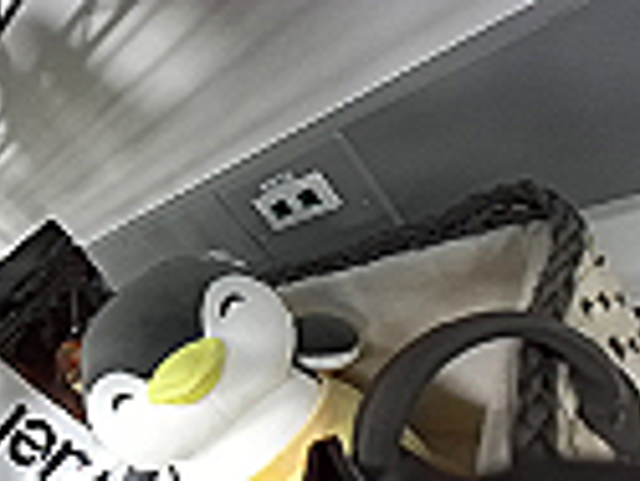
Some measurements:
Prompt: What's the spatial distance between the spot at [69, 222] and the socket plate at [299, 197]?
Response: ~36.5 cm.

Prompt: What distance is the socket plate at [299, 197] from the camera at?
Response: ~36.2 cm.

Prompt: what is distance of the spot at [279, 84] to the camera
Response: ~34.6 cm.

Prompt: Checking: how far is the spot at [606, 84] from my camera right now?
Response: ~25.7 cm.

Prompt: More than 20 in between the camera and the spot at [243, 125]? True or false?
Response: False.

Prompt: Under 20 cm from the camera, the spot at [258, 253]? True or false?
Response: False.

